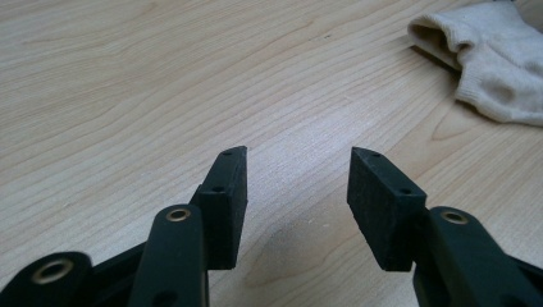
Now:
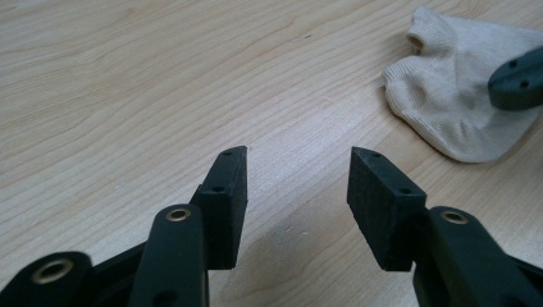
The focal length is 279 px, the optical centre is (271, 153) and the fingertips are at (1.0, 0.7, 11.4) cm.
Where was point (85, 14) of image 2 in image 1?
[109, 7]
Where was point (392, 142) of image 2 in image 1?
[411, 141]
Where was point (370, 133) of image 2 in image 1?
[389, 132]
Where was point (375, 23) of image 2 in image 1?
[395, 25]
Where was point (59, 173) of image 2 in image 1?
[87, 159]
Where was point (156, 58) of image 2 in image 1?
[179, 51]
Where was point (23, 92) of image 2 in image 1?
[51, 80]
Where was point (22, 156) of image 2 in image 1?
[51, 141]
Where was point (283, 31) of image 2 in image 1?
[303, 30]
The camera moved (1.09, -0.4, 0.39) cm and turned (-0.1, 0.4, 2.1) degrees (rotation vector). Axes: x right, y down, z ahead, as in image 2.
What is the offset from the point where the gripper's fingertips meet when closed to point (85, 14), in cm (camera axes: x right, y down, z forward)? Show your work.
In image 1: (109, 7)
Lens distortion: small
Corrected for the turn = (109, 7) rotated by (0.1, -0.4, -2.1) degrees = (101, 12)
Disparity in x = 101 - 85 = 16 px
Pixels from centre = 101 - 271 = -170 px
Depth = (focal length * move right - pixels from centre * move ahead) / disparity = (279 * 1.09 - (-170) * 0.39) / 16 = (304.11 - (-66.3)) / 16 = 370.41 / 16 = 23.2 cm
Right of the camera ≈ -15.7 cm
Down from the camera ≈ -11.8 cm
Offset = (right, down, depth) - fingertips = (-15.7, -11.8, 23.2) - (1.0, 0.7, 11.4) = (-16.7, -12.5, 11.8) cm
If I closed now, would that point be between the fingertips? no
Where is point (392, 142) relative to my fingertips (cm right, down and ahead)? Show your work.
In image 1: (411, 141)
Lens distortion: small
Corrected for the turn = (411, 141) rotated by (0.1, -0.4, -2.1) degrees = (408, 135)
Disparity in x = 408 - 392 = 16 px
Pixels from centre = 408 - 271 = 137 px
Depth = (focal length * move right - pixels from centre * move ahead) / disparity = (279 * 1.09 - 137 * 0.39) / 16 = (304.11 - 53.43) / 16 = 250.68 / 16 = 15.7 cm
Right of the camera = (x - centre x) * depth / focal length = (392 - 271) * 15.7 / 279 = 6.8 cm
Down from the camera = (y - centre y) * depth / focal length = (142 - 153) * 15.7 / 279 = -0.6 cm
Offset = (right, down, depth) - fingertips = (6.8, -0.6, 15.7) - (1.0, 0.7, 11.4) = (5.8, -1.3, 4.3) cm
If I closed now, would that point be between the fingertips? no
